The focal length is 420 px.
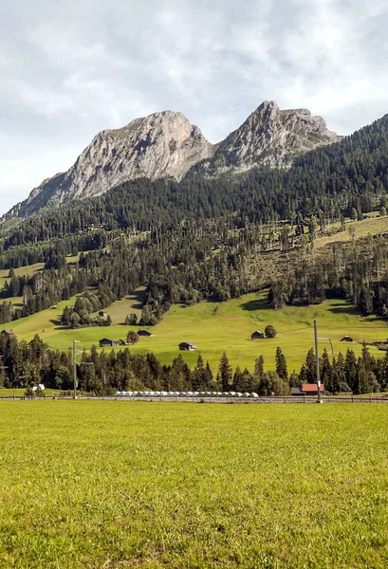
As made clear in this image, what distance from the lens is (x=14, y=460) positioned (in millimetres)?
19734

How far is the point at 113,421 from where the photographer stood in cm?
3953

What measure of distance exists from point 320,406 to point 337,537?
54.1 meters

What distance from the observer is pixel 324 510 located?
1156cm

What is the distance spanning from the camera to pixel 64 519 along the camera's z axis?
11438 millimetres

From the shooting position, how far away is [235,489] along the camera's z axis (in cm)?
1371

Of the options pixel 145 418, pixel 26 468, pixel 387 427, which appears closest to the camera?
pixel 26 468

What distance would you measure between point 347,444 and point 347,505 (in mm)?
12236

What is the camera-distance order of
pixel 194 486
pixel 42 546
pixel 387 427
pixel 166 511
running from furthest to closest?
1. pixel 387 427
2. pixel 194 486
3. pixel 166 511
4. pixel 42 546

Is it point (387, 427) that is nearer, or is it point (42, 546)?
point (42, 546)

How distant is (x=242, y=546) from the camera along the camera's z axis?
9367mm

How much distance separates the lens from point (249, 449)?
2197 cm

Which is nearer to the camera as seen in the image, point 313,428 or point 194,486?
point 194,486

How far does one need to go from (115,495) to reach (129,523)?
2.53 meters

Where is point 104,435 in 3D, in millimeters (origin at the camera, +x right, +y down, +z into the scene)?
(-6101, 10351, 28734)

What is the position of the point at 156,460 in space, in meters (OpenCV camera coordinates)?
(-1.72, 7.99, 19.06)

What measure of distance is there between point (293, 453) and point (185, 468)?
600 centimetres

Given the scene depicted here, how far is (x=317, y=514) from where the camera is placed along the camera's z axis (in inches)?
445

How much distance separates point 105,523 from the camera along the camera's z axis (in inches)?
436

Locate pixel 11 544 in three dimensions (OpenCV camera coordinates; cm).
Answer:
(-423, 605, 976)

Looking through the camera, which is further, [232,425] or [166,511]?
[232,425]

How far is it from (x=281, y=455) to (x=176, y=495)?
8.18 metres

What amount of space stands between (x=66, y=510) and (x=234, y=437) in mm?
16495
